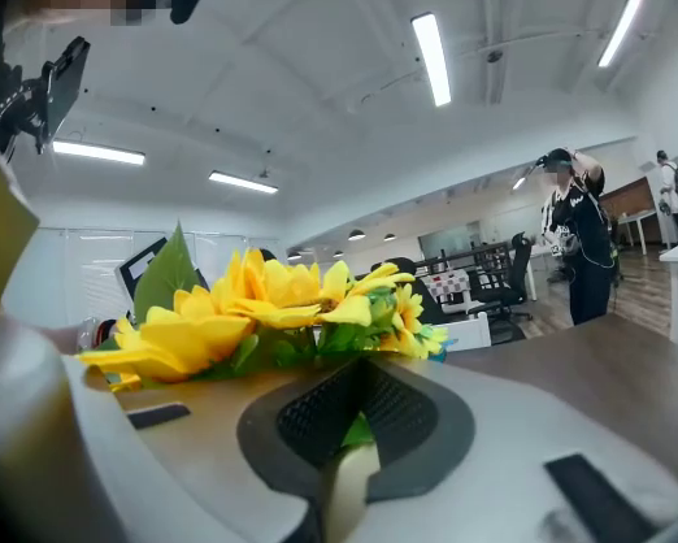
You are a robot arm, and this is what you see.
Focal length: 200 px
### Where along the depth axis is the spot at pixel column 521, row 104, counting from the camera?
Depth: 69.5 in.

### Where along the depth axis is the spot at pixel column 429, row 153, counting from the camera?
Depth: 113.8 in.

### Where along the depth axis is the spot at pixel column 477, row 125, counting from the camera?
Depth: 91.3 in.

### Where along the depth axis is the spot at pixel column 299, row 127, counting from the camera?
Depth: 112.8 in.

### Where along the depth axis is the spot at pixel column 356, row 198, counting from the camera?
Depth: 149.7 in.

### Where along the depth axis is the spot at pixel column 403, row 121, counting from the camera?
Depth: 109.9 in.

